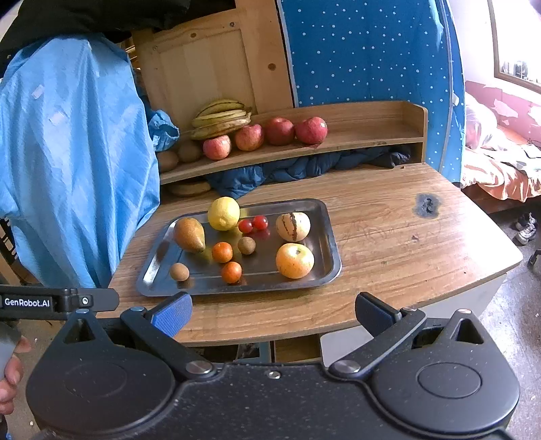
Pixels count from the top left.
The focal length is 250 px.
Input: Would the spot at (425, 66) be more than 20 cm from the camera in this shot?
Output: Yep.
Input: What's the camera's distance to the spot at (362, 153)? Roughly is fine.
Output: 55 cm.
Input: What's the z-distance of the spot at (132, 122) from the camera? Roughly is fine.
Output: 48 cm.
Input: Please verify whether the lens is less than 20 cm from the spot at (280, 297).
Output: Nope.
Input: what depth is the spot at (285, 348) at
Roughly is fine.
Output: 40 cm.
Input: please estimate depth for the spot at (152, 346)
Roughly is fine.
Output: 6 cm.
